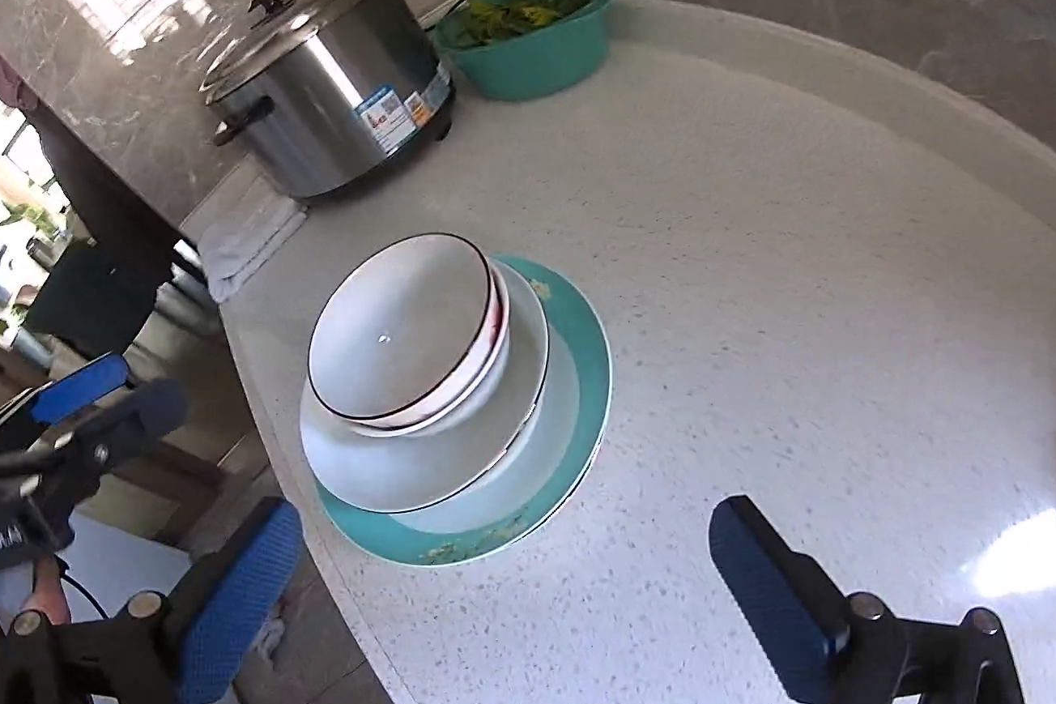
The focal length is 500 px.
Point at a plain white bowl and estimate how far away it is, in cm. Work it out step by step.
Position in the image: (423, 283)
Edge pixels: (332, 412), (482, 253)
Size in the image = √((482 - 332)² + (412 - 253)²) = 219 px
Real size ≈ 11.6 cm
Distance = focal length × real size / size in the image = 500 × 11.6 / 219 = 26.5 cm
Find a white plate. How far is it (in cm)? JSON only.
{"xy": [401, 474], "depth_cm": 24.9}
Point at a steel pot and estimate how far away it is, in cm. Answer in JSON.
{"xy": [333, 86], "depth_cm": 41.1}
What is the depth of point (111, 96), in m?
0.451
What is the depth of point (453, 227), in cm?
44.0
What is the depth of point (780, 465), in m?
0.240
